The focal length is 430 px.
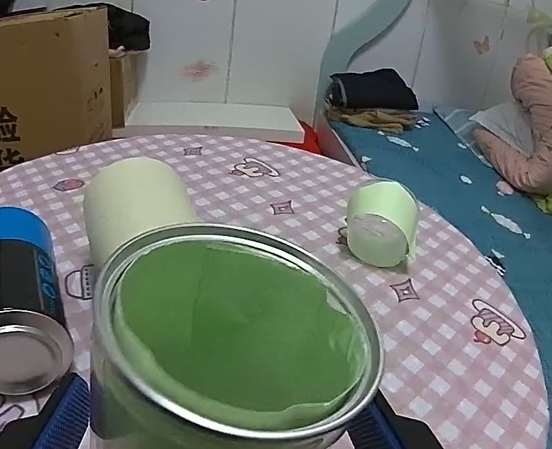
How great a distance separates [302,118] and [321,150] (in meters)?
0.212

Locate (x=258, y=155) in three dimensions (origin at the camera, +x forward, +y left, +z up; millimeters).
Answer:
(515, 20, 84)

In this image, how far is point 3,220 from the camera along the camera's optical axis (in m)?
0.232

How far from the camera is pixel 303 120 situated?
181.8 centimetres

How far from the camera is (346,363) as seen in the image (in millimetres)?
103

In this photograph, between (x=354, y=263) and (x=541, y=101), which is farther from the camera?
(x=541, y=101)

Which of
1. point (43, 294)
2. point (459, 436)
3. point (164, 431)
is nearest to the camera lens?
point (164, 431)

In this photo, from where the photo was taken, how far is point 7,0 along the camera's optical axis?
1.188 m

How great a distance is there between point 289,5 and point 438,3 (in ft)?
2.127

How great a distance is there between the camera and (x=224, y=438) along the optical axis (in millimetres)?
73

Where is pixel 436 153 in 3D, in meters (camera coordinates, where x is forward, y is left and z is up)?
(1.450, -0.575, 0.257)

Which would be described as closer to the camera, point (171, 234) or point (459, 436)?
point (171, 234)

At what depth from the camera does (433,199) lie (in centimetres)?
114.8

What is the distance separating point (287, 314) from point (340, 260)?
239mm

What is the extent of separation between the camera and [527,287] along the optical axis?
86.2 cm

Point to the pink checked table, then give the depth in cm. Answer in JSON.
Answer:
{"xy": [447, 321], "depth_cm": 30.5}

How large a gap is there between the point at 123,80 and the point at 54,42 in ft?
1.663

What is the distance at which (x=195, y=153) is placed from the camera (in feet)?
1.643
